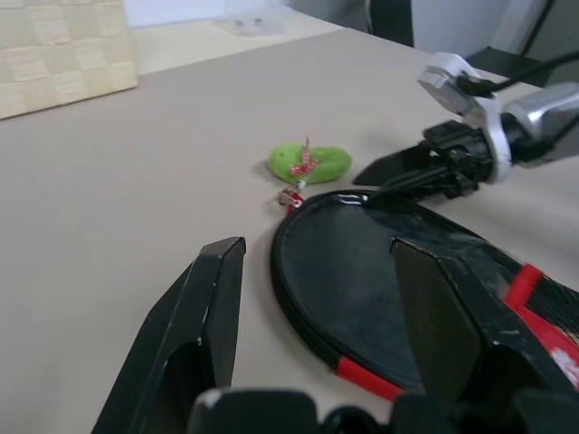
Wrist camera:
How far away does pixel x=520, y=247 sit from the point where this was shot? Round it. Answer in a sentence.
Pixel x=520, y=247 lies at roughly 31 cm from the camera.
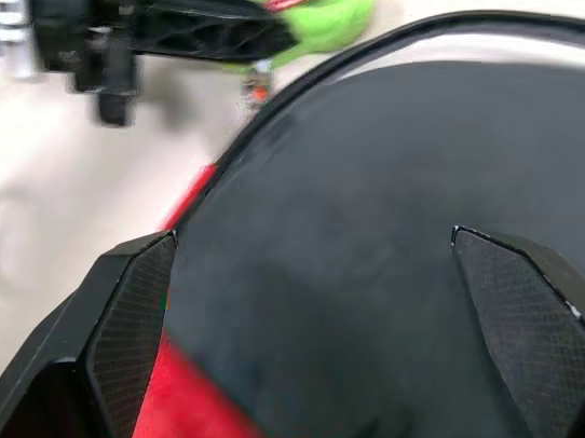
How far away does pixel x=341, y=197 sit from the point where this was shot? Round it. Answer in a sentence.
Pixel x=341, y=197 lies at roughly 14 cm from the camera.
